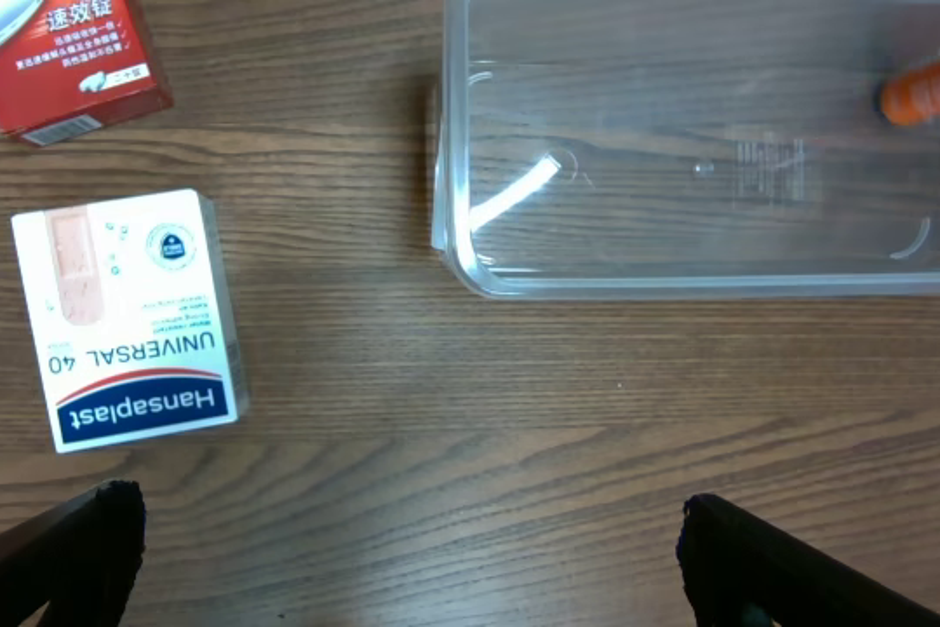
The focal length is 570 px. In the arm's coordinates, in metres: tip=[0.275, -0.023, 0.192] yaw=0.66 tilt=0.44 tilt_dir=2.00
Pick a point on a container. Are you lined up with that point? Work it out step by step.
Container: pixel (676, 164)
Where the gripper would land: (364, 370)
Gap right in the image: about 0.170 m
Gap up in the image: about 0.113 m
Image right, in the arm's axes = (cos(yaw), sin(yaw)) = (cos(0.66), sin(0.66)) = (0.790, 0.613)
Image up, in the arm's axes = (-sin(yaw), cos(yaw)) = (-0.613, 0.790)
Move = gap right * image right + gap up * image up = 0.170 * (0.790, 0.613) + 0.113 * (-0.613, 0.790) = (0.065, 0.193) m
Goal = tip + move = (0.275, -0.023) + (0.065, 0.193) = (0.340, 0.170) m
Distance to move = sqrt(0.065^2 + 0.193^2) = 0.204 m
Lined up (within 0.02 m)? 0.204 >= 0.02, so no
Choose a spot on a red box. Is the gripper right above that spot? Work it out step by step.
Red box: pixel (72, 79)
Where the gripper would land: (364, 370)
Gap right in the image: about -0.132 m
Gap up in the image: about 0.133 m
Image right, in the arm's axes = (cos(yaw), sin(yaw)) = (cos(0.66), sin(0.66)) = (0.790, 0.613)
Image up, in the arm's axes = (-sin(yaw), cos(yaw)) = (-0.613, 0.790)
Move = gap right * image right + gap up * image up = -0.132 * (0.790, 0.613) + 0.133 * (-0.613, 0.790) = (-0.186, 0.024) m
Goal = tip + move = (0.275, -0.023) + (-0.186, 0.024) = (0.089, 0.001) m
Distance to move = sqrt((-0.186)^2 + 0.024^2) = 0.188 m
Lined up (within 0.02 m)? 0.188 >= 0.02, so no
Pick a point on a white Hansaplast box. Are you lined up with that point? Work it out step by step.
White Hansaplast box: pixel (122, 272)
Where the gripper would land: (364, 370)
Gap right in the image: about -0.109 m
Gap up in the image: about 0.048 m
Image right, in the arm's axes = (cos(yaw), sin(yaw)) = (cos(0.66), sin(0.66)) = (0.790, 0.613)
Image up, in the arm's axes = (-sin(yaw), cos(yaw)) = (-0.613, 0.790)
Move = gap right * image right + gap up * image up = -0.109 * (0.790, 0.613) + 0.048 * (-0.613, 0.790) = (-0.116, -0.029) m
Goal = tip + move = (0.275, -0.023) + (-0.116, -0.029) = (0.159, -0.052) m
Distance to move = sqrt((-0.116)^2 + (-0.029)^2) = 0.120 m
Lined up (within 0.02 m)? 0.120 >= 0.02, so no
